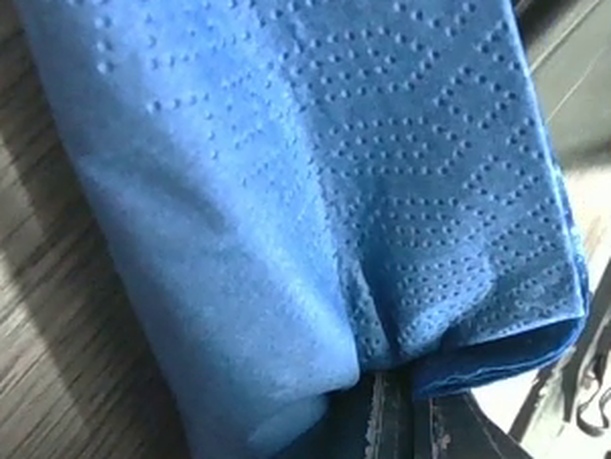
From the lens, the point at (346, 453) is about 9cm away.
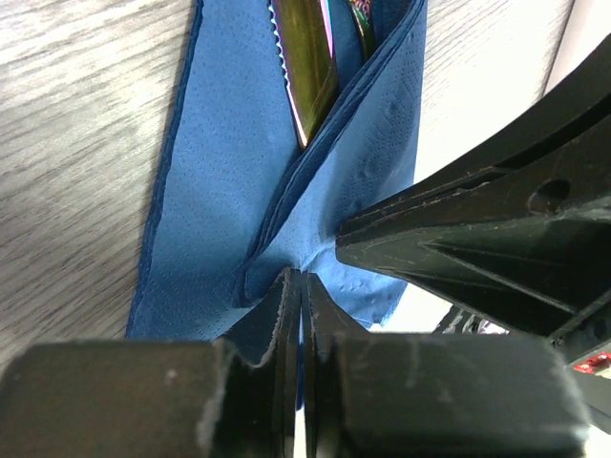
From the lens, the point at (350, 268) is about 17cm away.
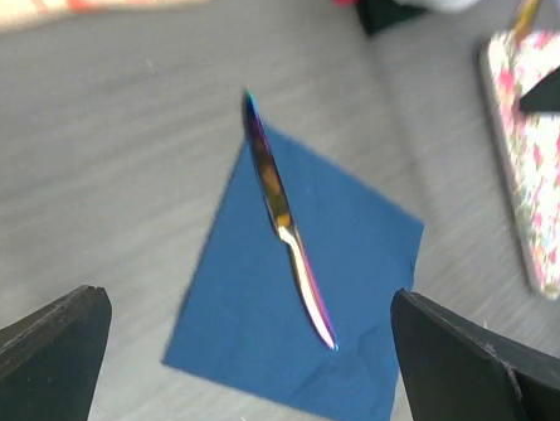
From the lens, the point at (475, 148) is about 54cm away.
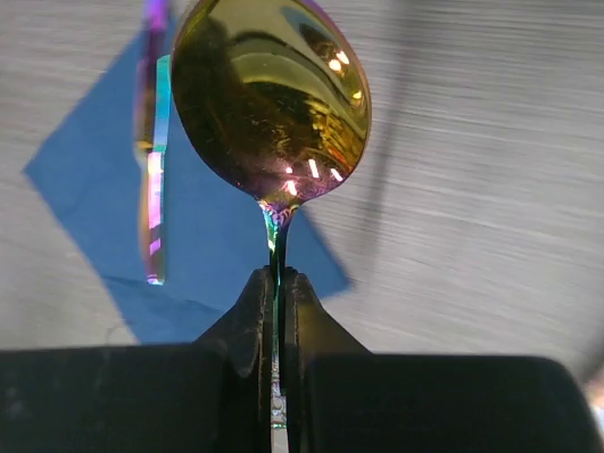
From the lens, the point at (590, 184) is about 21cm away.
